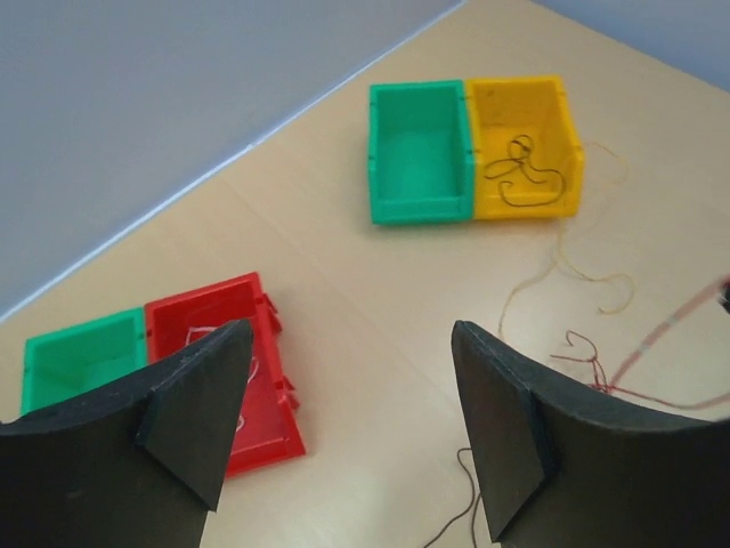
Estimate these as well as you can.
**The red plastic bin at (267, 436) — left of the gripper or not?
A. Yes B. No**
A.

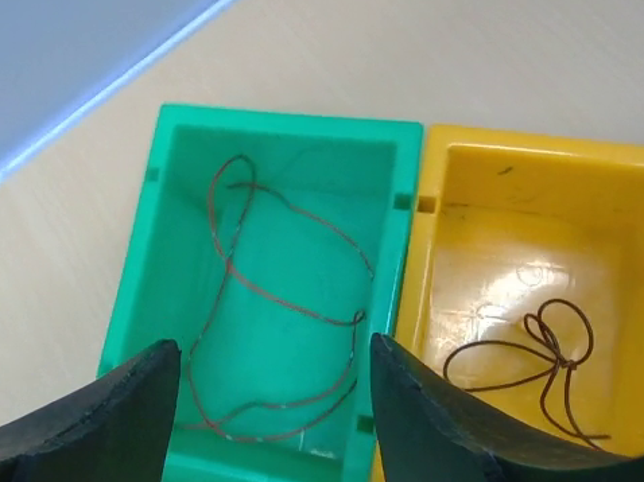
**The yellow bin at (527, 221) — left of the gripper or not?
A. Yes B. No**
B.

